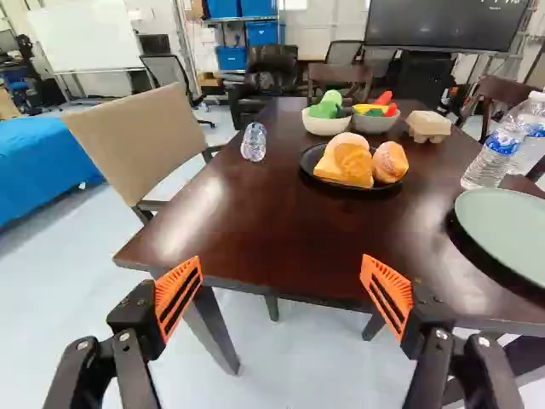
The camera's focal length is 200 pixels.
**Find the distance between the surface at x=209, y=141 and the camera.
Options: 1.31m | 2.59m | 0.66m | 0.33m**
2.59m

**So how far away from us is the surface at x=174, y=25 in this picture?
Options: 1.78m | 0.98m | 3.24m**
3.24m

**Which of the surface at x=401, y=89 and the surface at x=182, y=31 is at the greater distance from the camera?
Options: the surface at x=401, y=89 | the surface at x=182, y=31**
the surface at x=182, y=31

